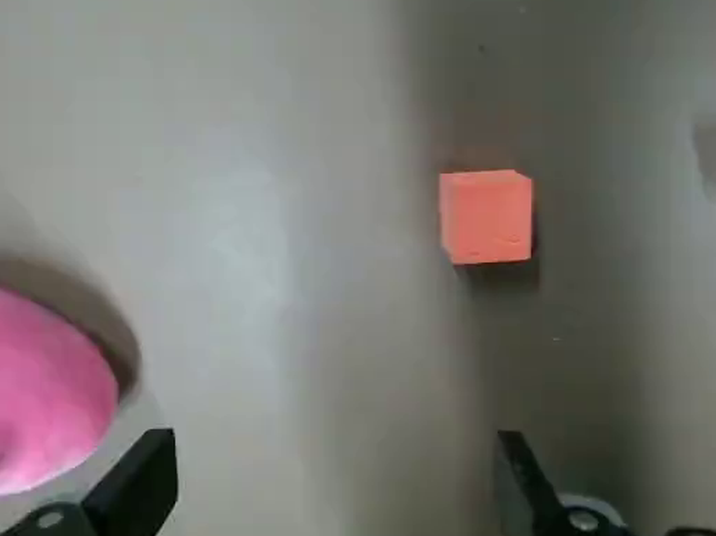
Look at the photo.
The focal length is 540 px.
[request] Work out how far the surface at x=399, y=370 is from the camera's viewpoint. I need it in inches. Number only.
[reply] 20.2
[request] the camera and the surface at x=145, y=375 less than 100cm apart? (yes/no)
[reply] yes
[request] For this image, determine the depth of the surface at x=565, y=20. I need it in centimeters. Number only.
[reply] 41.5
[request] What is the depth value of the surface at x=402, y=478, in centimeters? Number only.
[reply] 55.2
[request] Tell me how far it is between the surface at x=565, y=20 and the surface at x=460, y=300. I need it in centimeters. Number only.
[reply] 24.6
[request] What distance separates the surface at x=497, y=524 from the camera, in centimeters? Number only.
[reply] 57.0
